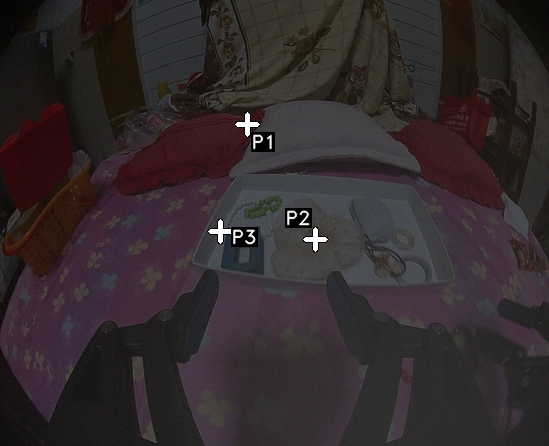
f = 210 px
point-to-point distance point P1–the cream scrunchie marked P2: 37.3 cm
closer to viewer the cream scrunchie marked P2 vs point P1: the cream scrunchie marked P2
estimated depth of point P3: 32.1 cm
